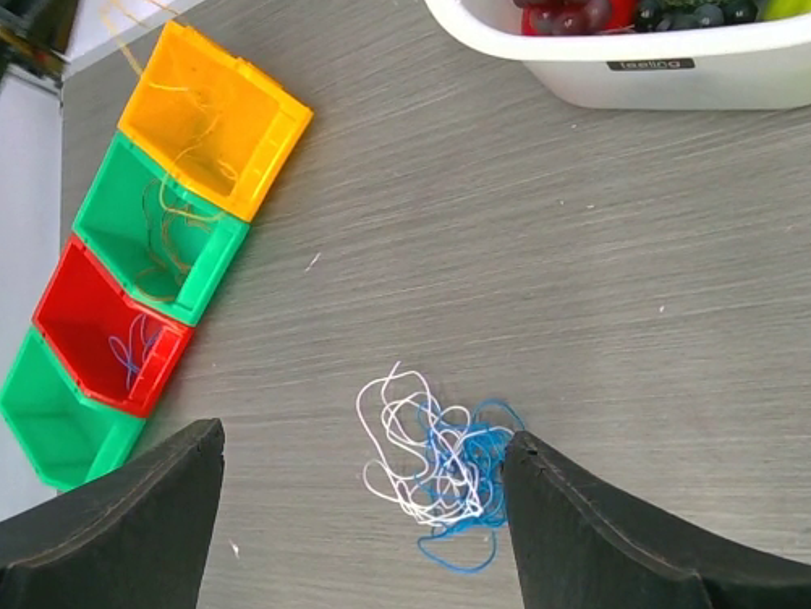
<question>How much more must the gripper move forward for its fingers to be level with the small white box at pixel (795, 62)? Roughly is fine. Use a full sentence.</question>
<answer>Along where the gripper points, the separation between its tips and the small white box at pixel (795, 62) is 24 cm.</answer>
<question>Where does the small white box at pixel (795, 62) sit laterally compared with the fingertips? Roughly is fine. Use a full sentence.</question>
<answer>Compared with the fingertips, the small white box at pixel (795, 62) sits off to the side by 22 cm right.</answer>
